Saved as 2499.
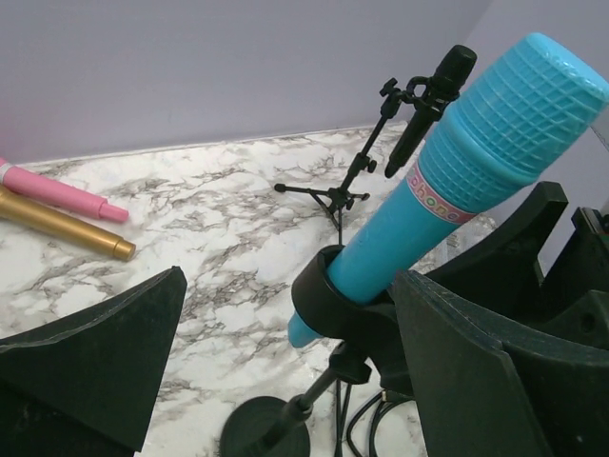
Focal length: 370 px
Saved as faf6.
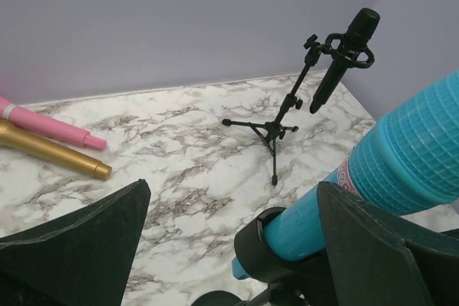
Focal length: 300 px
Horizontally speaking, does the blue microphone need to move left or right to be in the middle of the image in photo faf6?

left

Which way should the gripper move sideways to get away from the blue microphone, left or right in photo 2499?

left

